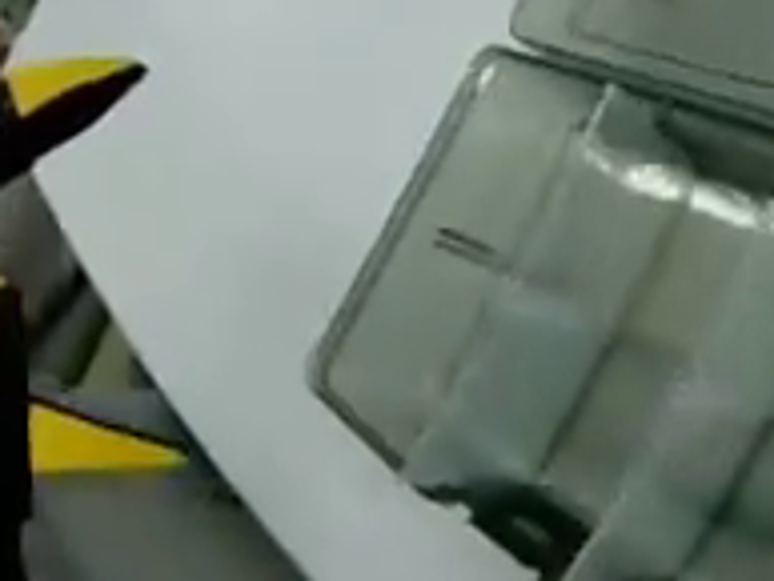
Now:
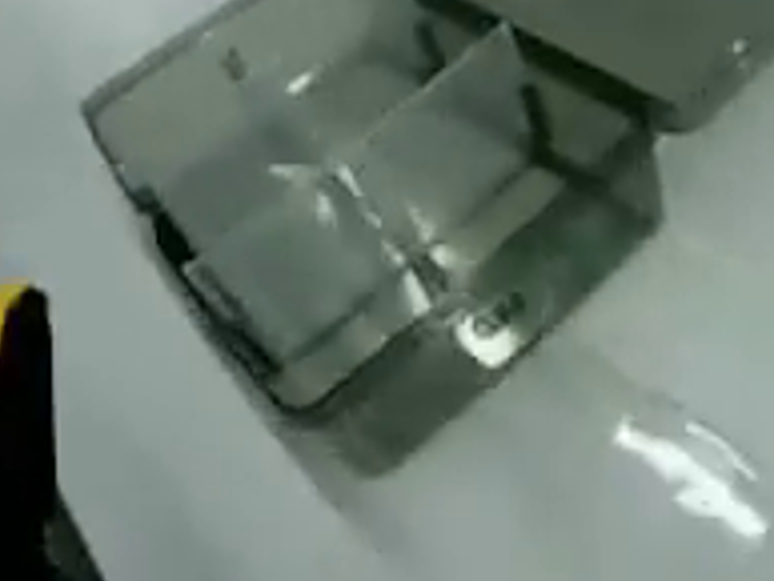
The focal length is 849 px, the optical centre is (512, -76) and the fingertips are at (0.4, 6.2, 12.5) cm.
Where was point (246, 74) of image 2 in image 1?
[483, 252]
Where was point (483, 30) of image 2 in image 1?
[773, 148]
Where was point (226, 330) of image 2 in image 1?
out of view
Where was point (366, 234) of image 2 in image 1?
[734, 458]
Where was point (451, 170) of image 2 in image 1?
out of view
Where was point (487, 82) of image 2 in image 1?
out of view
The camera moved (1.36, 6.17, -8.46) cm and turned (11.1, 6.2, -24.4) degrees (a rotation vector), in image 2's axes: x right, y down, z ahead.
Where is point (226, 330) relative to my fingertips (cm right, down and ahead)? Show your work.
In image 1: out of view, so can't triangulate
Estimated depth ≈ 17.7 cm
Right of the camera ≈ -6.8 cm
Down from the camera ≈ 9.7 cm
From the fingertips = (right, down, depth) − fingertips = (-6.8, 9.7, 17.7) − (0.4, 6.2, 12.5) = (-7.2, 3.5, 5.2) cm
Between the fingers? no
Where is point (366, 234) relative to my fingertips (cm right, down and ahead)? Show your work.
In image 1: (734, 458)
Lens distortion: too large to triangulate
Estimated depth ≈ 22.3 cm
Right of the camera ≈ -4.0 cm
Down from the camera ≈ 8.6 cm
From the fingertips = (right, down, depth) − fingertips = (-4.0, 8.6, 22.3) − (0.4, 6.2, 12.5) = (-4.4, 2.4, 9.8) cm
Between the fingers? no
